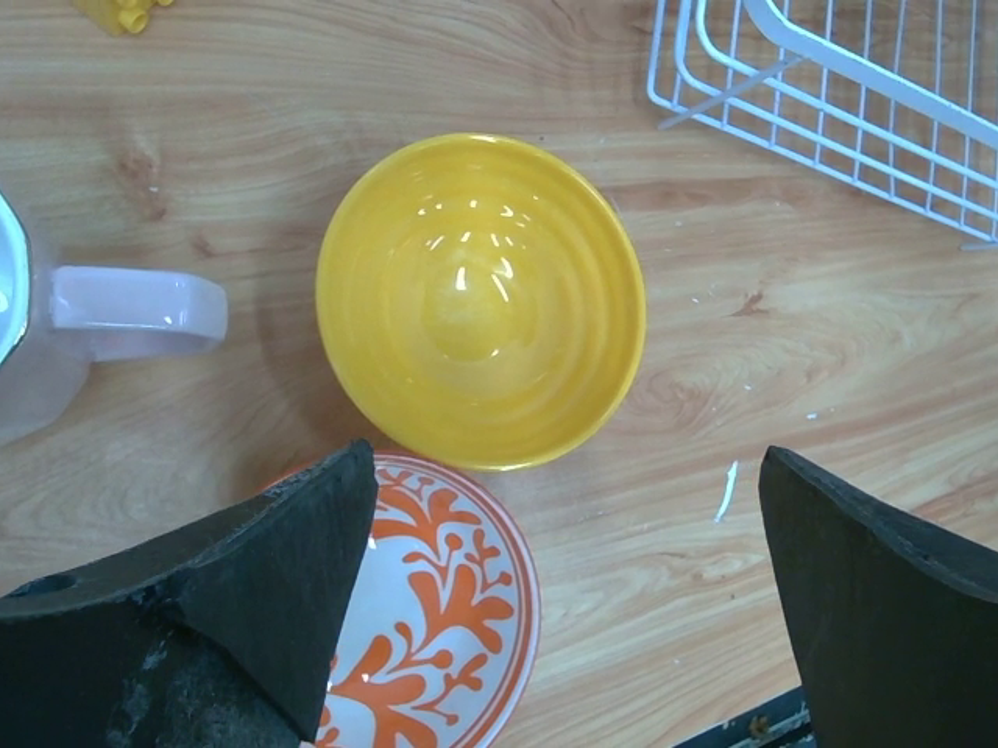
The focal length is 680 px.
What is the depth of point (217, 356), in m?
0.252
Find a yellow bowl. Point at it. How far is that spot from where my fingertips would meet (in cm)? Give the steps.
Where the fingertips would meet: at (567, 459), depth ≈ 14.9 cm
Yellow bowl: at (481, 284), depth ≈ 27.6 cm
Ahead = object depth - fingertip depth = 27.6 - 14.9 = 12.7 cm
Right of the fingertips ≈ -3.6 cm
Down from the fingertips ≈ -5.7 cm
Total distance = √(ahead² + right² + down²) = √(12.7² + (-3.6)² + (-5.7)²) = 14.4 cm
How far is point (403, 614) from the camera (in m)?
0.258
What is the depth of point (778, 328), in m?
0.367
